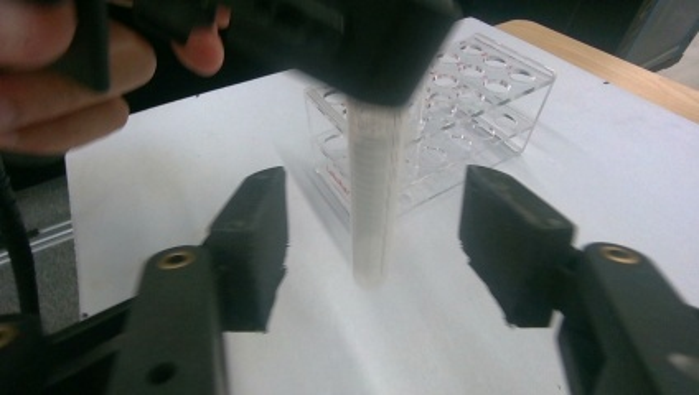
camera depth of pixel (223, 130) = 32.6 centimeters.
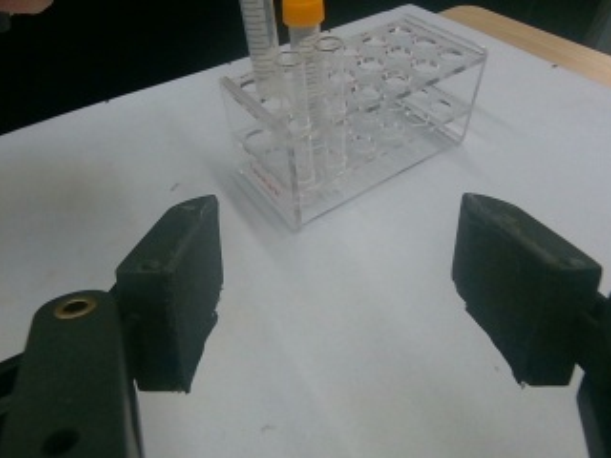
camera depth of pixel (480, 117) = 33.8 centimeters.
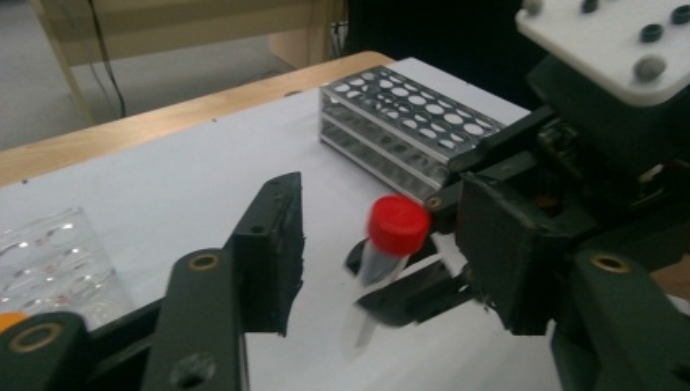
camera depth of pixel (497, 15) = 105.4 centimeters.
